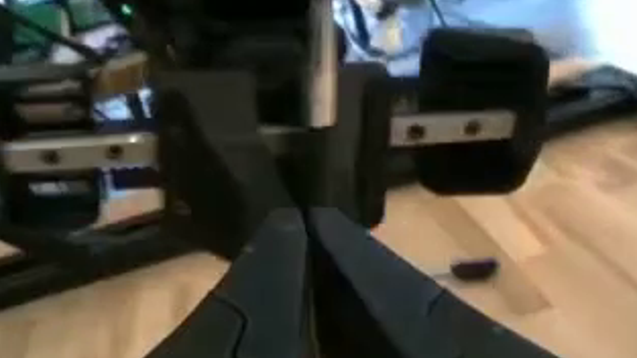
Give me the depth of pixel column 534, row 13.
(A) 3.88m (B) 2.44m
A
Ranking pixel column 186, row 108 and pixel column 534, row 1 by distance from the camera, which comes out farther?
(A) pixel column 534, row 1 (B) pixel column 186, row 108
A
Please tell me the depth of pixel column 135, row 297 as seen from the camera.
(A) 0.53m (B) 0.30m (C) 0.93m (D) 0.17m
A
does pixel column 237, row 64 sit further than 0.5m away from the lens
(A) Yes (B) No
B
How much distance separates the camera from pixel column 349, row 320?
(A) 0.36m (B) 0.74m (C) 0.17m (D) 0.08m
D
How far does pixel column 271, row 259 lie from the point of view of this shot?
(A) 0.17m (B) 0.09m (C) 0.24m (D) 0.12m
B
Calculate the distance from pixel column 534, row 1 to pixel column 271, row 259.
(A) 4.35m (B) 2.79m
A
